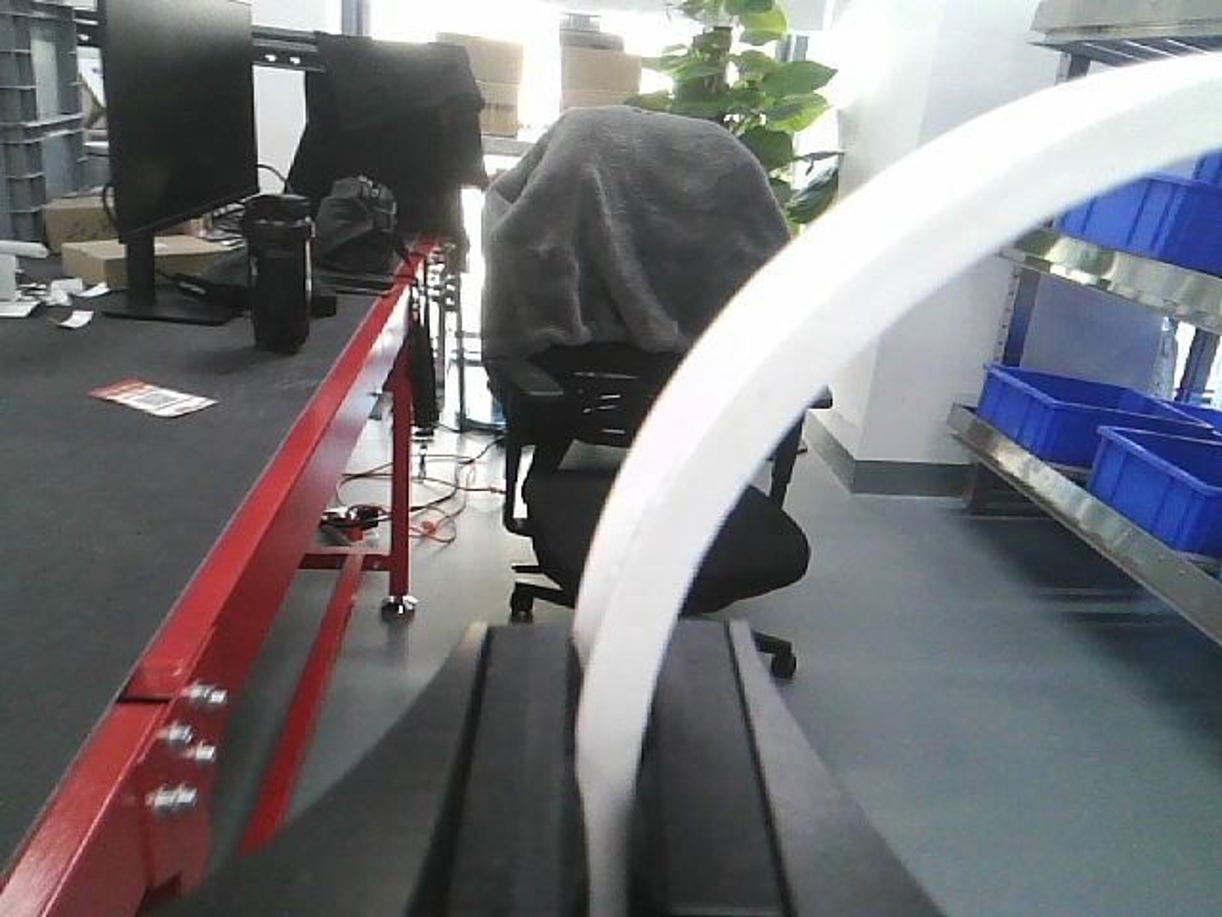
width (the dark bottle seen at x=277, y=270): 7.4 cm
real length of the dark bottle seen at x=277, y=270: 20.9 cm
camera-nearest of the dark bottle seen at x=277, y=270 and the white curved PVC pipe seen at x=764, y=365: the white curved PVC pipe
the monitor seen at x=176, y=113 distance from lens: 128.2 cm
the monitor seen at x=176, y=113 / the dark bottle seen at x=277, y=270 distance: 27.2 cm
